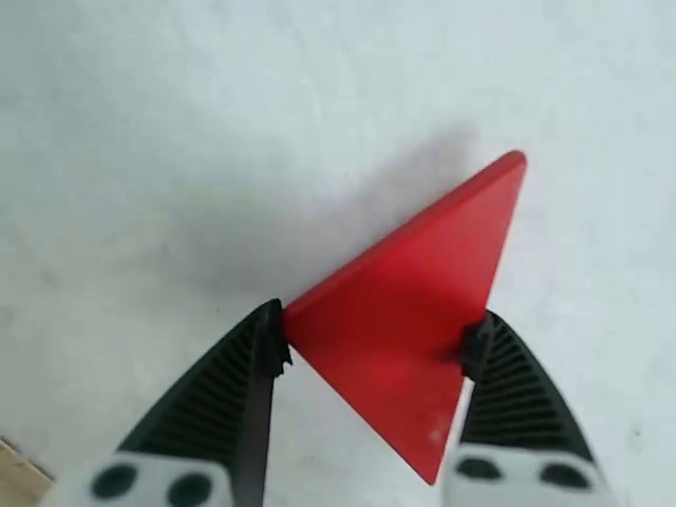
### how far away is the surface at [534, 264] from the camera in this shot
The surface at [534, 264] is at a depth of 13.4 centimetres.

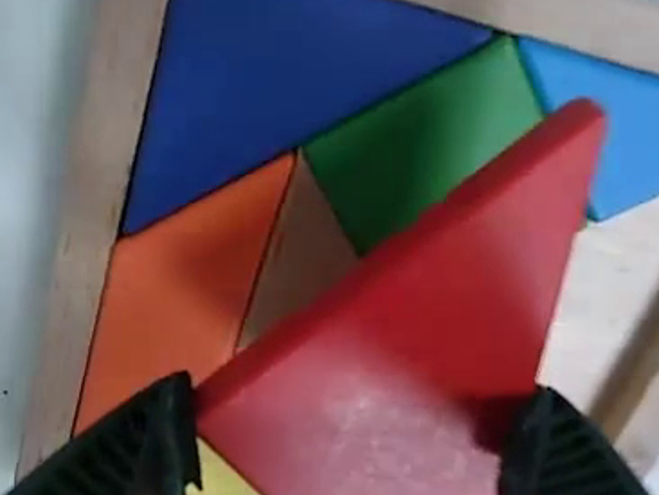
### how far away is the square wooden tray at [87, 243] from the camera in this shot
The square wooden tray at [87, 243] is at a depth of 15.5 centimetres.

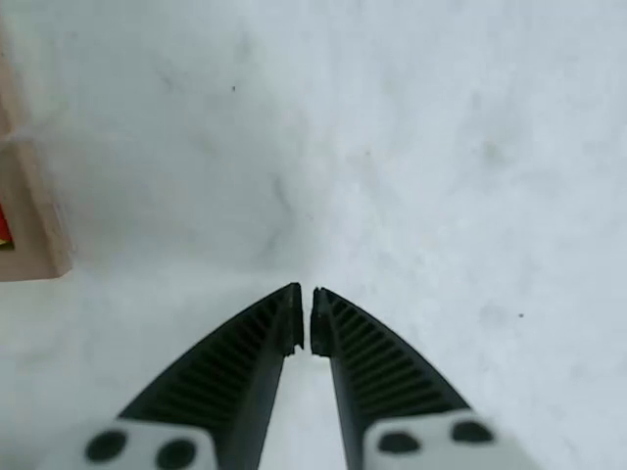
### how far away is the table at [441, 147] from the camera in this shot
The table at [441, 147] is at a depth of 12.1 centimetres.

